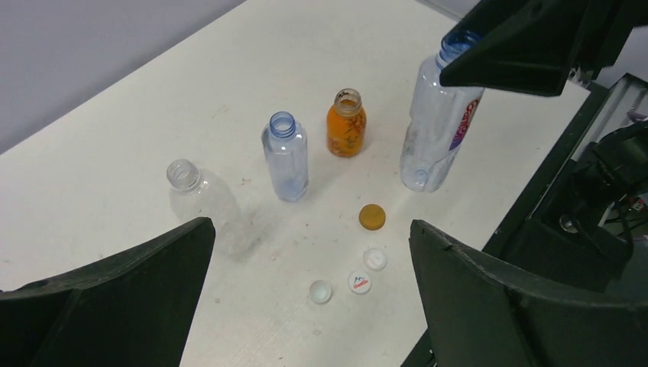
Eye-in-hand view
The squat orange bottle at pixel column 346, row 123 is how far from the camera (inches)?

19.4 inches.

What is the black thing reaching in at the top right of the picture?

It looks like a black robot gripper holding a clear bottle.

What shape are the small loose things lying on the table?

They are round, like small discs.

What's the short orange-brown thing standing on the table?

a small bottle

